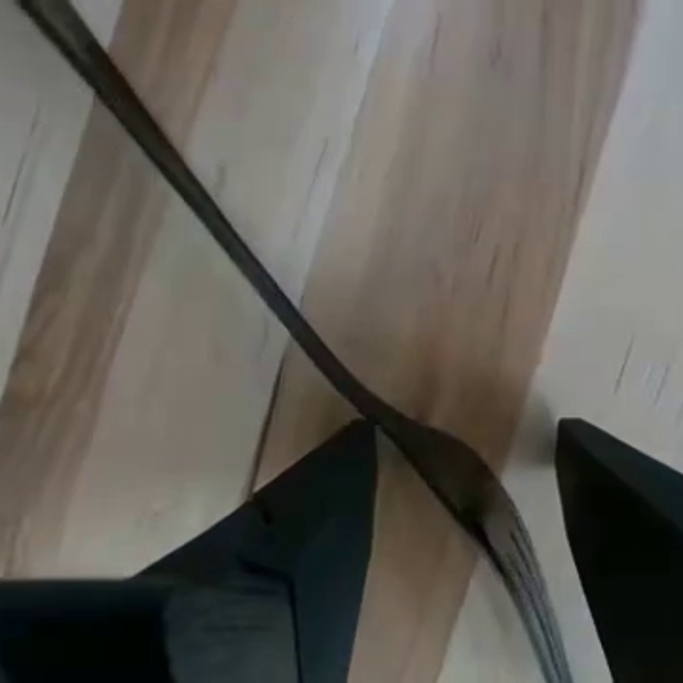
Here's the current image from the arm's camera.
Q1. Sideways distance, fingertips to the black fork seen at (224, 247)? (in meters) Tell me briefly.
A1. Best guess: 0.041 meters left.

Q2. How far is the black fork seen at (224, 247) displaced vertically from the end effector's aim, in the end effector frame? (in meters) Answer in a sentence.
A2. Offset is 0.035 meters up.

